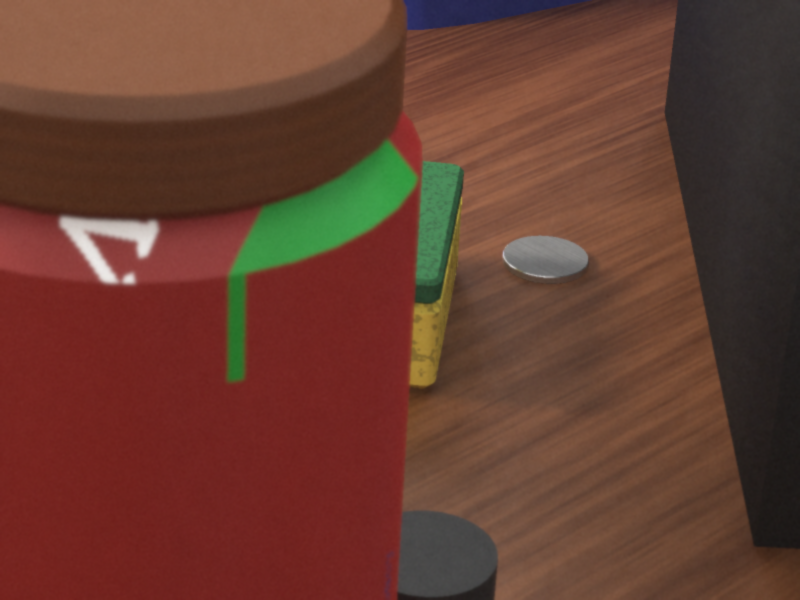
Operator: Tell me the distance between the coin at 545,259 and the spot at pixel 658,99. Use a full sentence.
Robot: Taking depth into account, the coin at 545,259 and the spot at pixel 658,99 are 4.2 inches apart.
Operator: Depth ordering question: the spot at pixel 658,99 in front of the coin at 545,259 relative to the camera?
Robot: no
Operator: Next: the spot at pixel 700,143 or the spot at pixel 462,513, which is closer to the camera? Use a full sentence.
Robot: In the comparison between the spot at pixel 700,143 and the spot at pixel 462,513, the closer to the camera is the spot at pixel 462,513.
